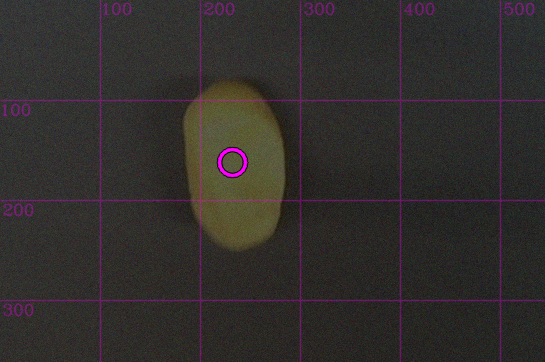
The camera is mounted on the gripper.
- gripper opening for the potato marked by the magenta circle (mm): 53
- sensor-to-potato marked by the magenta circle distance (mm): 341
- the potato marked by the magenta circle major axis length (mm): 93
